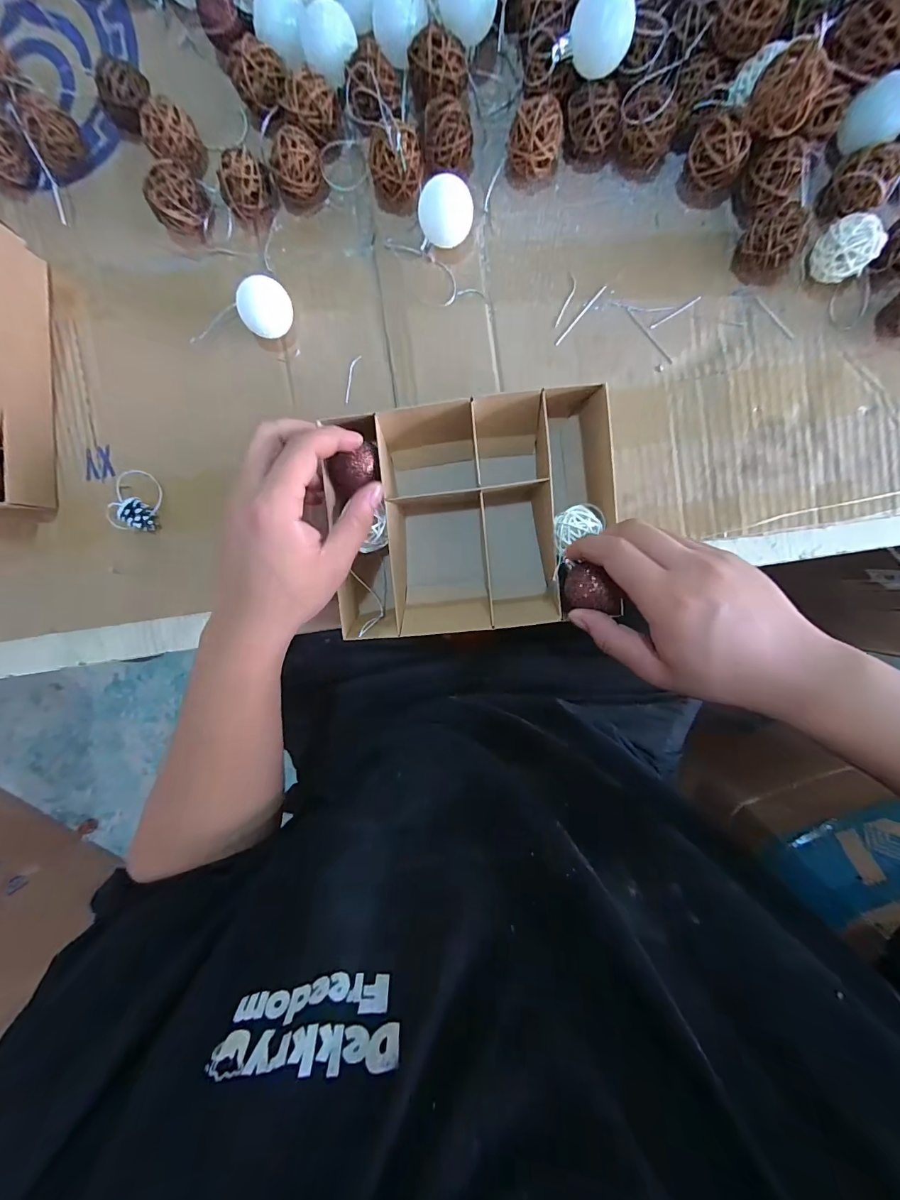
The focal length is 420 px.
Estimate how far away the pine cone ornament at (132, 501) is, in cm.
34.4
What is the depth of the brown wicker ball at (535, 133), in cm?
29.9
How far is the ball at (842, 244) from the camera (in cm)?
29.3
